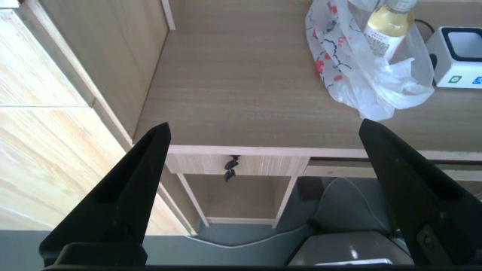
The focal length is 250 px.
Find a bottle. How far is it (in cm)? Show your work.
Position in the image: (392, 18)
Opposite edges: (372, 13), (406, 34)
Apparent span = √((406 − 372)² + (34 − 13)²) = 40 px
Real span ≈ 6.3 cm
Depth = focal length × real span / apparent span = 250 × 6.3 / 40 = 39.4 cm
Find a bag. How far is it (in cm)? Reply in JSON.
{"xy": [377, 86], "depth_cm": 38.6}
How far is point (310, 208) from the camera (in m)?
1.09
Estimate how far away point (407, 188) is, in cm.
9.1
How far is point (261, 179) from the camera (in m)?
1.04
